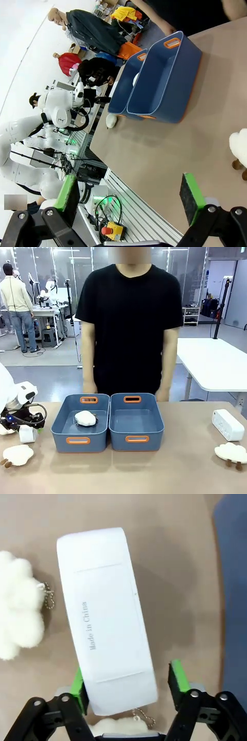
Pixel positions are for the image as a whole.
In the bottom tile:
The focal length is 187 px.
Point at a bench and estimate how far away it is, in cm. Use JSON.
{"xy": [183, 571], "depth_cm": 19.2}
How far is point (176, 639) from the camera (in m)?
0.19
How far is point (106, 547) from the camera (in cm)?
11.7
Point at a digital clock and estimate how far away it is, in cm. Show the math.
Position in the image: (106, 613)
Edges: (70, 628), (142, 613)
Span in the image = sqrt((142 - 70)^2 + (628 - 613)^2) = 74 px
Actual span: about 4.8 cm
Distance = focal length * actual span / span in the image = 187 * 4.8 / 74 = 12.1 cm
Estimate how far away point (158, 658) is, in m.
0.19
